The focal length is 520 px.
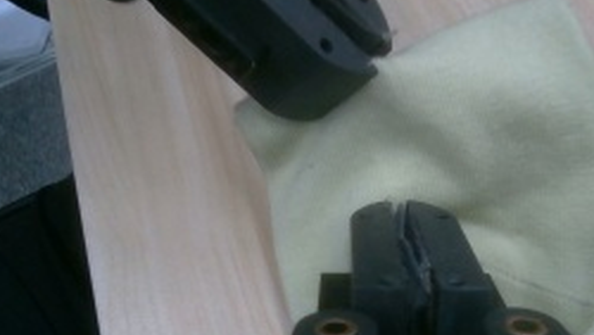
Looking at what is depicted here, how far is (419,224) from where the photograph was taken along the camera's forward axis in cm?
8.3

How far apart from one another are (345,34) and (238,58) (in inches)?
0.89

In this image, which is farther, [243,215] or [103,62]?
[103,62]

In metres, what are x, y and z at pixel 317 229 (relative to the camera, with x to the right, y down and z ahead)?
(0.004, 0.012, 0.101)

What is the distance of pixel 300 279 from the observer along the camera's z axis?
4.05 inches

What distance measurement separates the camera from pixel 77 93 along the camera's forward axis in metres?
0.196

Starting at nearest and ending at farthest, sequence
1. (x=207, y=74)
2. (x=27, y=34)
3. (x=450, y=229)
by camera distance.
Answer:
(x=450, y=229) < (x=207, y=74) < (x=27, y=34)

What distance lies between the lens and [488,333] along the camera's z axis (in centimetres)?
6.0

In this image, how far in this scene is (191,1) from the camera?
3.87 inches

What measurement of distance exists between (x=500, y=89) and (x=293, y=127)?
4.0 cm

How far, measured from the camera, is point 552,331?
59 mm

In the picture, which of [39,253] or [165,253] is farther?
[39,253]

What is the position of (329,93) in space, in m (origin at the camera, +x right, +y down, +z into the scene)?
(0.006, -0.014, 0.100)

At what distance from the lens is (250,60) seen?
0.104 m

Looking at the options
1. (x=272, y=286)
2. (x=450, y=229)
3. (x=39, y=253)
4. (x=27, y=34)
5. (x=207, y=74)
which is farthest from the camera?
(x=27, y=34)

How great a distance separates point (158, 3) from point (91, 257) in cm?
8.8

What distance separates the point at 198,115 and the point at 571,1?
12.7cm

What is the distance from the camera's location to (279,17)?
95 mm

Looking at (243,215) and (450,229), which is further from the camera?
(243,215)

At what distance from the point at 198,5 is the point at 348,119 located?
0.034 meters

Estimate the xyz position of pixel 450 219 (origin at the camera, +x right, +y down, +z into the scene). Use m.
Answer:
(0.026, 0.009, 0.084)

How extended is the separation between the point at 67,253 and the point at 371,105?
0.229 metres

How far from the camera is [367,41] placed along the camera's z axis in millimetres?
104
